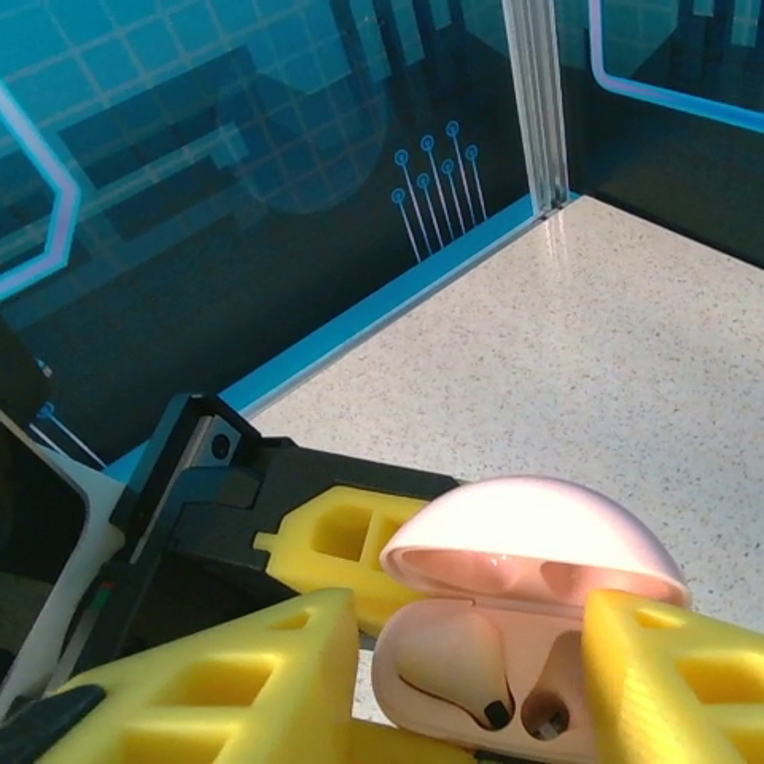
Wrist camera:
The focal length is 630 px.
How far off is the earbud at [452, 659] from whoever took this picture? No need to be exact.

10 centimetres.

